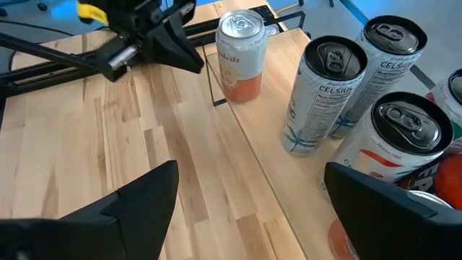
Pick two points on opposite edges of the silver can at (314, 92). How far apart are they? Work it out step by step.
Physical size ≈ 5.2 cm
Opposite edges: (295, 80), (341, 109)
Apparent size = sqrt((341 - 295)^2 + (109 - 80)^2) = 54 px
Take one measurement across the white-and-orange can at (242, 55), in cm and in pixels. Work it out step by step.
Physical size ≈ 6.1 cm
Opposite edges: (219, 58), (264, 53)
Apparent size = sqrt((264 - 219)^2 + (58 - 53)^2) = 45 px
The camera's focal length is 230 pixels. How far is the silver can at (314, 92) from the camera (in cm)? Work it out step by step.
Distance = focal length * physical size / apparent size = 230 * 5.2 / 54 = 22.1 cm
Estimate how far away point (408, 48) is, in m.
0.210
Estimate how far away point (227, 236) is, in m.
0.412
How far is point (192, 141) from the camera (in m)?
0.511
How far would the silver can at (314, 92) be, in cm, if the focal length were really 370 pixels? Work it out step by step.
Distance = focal length * physical size / apparent size = 370 * 5.2 / 54 = 35.6 cm
